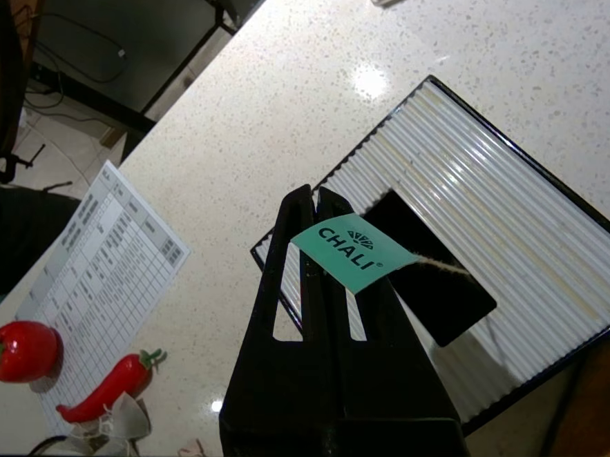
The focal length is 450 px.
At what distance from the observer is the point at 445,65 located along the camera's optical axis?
0.38m

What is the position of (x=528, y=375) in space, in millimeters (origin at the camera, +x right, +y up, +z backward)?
(87, -58, -181)

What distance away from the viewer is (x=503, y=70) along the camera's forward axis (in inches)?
14.11

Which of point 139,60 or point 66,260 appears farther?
point 139,60

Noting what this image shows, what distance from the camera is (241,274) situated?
17.34 inches

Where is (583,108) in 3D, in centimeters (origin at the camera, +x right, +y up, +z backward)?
(19.6, 8.5, -32.7)

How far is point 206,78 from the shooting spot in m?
0.52

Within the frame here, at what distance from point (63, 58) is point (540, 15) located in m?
1.66

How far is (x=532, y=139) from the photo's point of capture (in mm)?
339

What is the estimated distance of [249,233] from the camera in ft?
1.46

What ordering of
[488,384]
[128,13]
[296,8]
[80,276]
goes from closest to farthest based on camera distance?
1. [488,384]
2. [296,8]
3. [80,276]
4. [128,13]

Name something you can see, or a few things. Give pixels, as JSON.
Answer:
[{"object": "teal tea bag tag", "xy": [351, 251]}]

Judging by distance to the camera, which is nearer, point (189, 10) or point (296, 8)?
point (296, 8)

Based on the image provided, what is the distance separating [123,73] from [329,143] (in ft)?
5.30

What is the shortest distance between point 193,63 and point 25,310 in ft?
5.02

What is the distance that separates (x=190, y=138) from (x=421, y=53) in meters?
0.27

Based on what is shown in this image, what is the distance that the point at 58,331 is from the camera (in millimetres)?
560

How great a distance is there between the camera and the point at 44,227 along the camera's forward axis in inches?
34.14
